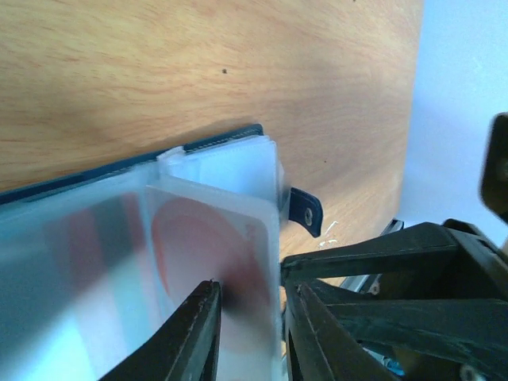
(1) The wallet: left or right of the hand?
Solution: left
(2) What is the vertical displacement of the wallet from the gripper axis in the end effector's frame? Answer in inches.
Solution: up: 0.3 inches
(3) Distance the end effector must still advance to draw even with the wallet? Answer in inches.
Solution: 0.5 inches
